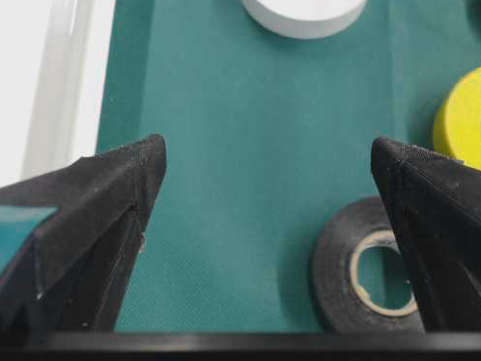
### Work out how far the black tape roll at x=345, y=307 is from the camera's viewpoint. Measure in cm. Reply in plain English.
Looks like 26.1 centimetres.

